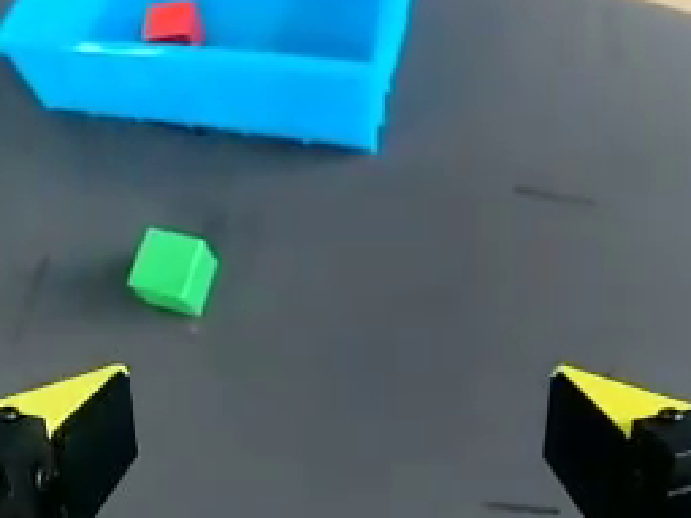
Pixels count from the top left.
If this image were displayed mirrored, would the red cube at 169,23 show up on the left or right half?
(1) left
(2) right
-> 2
Suppose the wrist-camera picture is spun 180 degrees. Of the red cube at 169,23 or the green cube at 177,264, which ends up closer to the image's bottom?
(1) the red cube
(2) the green cube
-> 1
